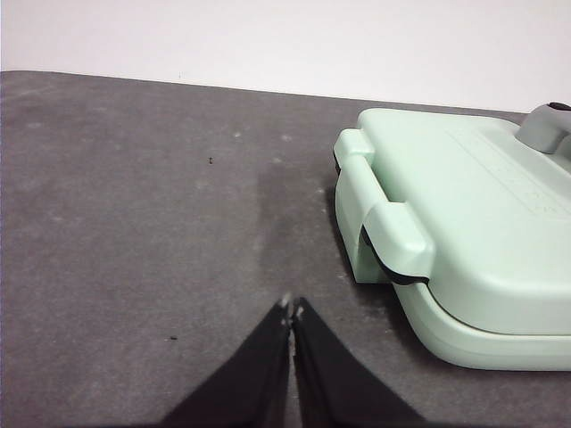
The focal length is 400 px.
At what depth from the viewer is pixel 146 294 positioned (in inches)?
10.82

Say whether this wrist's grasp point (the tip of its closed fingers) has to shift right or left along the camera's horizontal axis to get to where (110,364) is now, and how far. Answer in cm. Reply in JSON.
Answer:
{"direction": "left", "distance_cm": 10.4}

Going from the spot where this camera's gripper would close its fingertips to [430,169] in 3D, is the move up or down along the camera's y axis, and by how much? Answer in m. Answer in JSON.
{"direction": "up", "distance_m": 0.061}

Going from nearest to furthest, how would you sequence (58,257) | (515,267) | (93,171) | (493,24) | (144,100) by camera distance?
(515,267) < (58,257) < (93,171) < (144,100) < (493,24)

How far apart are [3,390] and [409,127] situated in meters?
0.337

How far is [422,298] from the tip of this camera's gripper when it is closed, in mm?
129

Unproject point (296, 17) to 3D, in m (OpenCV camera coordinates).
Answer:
(0.007, -0.307, 0.633)

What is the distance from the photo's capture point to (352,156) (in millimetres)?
327

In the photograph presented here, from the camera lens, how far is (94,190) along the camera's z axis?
37.3 cm

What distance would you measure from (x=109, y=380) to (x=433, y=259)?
18.9 cm

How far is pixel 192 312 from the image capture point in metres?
0.267

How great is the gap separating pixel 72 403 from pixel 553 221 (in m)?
0.286

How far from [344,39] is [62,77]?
44.7 cm

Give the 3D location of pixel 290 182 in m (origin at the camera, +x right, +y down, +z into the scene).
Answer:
(-0.002, -0.034, 0.431)

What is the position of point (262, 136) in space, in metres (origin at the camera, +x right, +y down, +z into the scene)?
(-0.038, -0.101, 0.525)

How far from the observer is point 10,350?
0.750 feet

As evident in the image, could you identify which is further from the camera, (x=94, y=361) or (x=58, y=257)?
(x=58, y=257)

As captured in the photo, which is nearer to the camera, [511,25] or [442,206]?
[442,206]

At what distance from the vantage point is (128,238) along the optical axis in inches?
12.64

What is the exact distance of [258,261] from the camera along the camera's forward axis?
0.317 metres

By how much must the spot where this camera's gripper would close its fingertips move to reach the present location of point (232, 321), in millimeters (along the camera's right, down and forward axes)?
(-40, 40, 142)

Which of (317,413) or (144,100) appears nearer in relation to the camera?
(317,413)

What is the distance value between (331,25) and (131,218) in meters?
0.473

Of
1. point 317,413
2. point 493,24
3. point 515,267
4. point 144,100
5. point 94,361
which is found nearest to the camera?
point 317,413

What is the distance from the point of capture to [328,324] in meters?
0.273

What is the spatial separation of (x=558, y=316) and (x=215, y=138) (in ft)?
1.324

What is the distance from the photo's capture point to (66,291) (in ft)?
0.885
